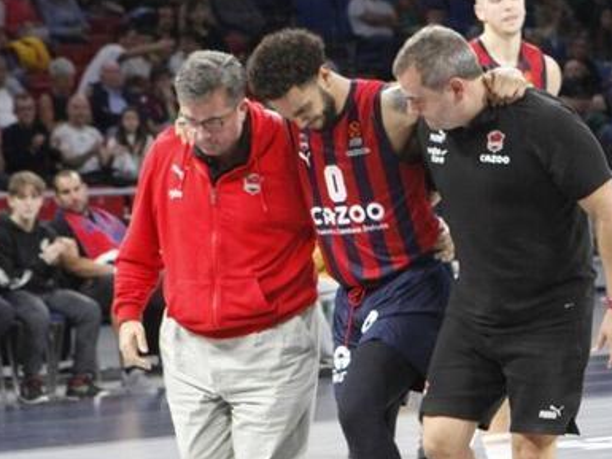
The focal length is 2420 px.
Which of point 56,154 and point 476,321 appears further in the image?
point 56,154

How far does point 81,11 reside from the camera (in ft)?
67.8

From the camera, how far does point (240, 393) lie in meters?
7.02

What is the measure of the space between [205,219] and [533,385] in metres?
1.14

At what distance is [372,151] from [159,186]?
692mm

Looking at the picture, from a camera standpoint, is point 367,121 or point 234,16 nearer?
point 367,121

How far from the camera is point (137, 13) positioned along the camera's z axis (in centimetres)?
2058

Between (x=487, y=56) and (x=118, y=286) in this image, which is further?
(x=487, y=56)

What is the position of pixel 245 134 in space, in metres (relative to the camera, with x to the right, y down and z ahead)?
(-0.18, -0.28, 7.08)

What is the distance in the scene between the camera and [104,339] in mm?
15810

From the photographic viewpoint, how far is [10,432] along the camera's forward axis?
12526 mm

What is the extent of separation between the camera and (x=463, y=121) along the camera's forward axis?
6.47 metres

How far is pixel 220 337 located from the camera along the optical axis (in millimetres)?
7044

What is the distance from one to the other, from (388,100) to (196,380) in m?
0.99

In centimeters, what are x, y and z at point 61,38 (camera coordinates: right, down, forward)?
(-202, -158, 2020)

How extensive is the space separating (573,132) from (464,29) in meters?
16.6

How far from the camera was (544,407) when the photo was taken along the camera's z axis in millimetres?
6509

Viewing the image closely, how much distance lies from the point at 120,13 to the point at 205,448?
14.2 metres

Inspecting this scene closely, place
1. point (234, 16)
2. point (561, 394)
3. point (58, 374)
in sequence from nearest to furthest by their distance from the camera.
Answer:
point (561, 394), point (58, 374), point (234, 16)

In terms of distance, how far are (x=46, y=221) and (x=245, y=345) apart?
306 inches

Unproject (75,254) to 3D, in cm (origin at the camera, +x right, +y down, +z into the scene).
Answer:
(-135, 15, 1434)

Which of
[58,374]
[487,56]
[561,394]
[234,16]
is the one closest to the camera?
[561,394]

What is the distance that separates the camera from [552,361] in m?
6.56
